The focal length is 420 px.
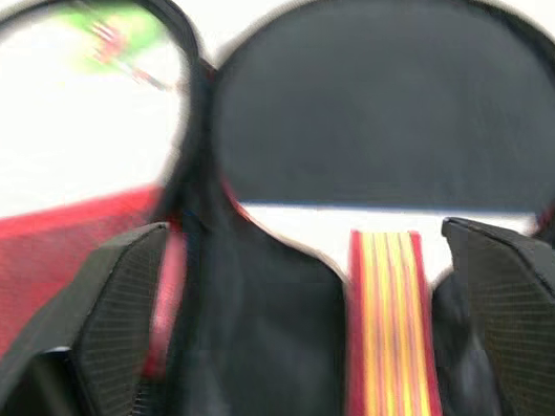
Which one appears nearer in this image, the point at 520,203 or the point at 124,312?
the point at 124,312

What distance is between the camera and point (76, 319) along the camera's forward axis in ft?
0.203

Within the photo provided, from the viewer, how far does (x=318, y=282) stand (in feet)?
0.523

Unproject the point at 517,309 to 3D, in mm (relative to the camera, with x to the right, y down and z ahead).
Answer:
(43, 18, 76)

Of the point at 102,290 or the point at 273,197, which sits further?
the point at 273,197

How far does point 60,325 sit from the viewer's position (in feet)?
0.201

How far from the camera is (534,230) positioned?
161mm

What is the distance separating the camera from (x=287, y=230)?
17.2cm

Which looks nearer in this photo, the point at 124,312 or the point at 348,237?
the point at 124,312

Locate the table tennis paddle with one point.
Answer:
(392, 105)

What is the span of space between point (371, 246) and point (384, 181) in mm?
33

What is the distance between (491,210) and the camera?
0.167 metres

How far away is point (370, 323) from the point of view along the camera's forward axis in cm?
14.3

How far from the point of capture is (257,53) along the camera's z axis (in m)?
0.218

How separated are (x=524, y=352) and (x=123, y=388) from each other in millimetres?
71

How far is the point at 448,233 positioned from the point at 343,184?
78mm

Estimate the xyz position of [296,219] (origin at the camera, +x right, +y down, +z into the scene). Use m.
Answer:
(0.008, 0.005, 0.174)

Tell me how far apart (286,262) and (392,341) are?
1.95 inches
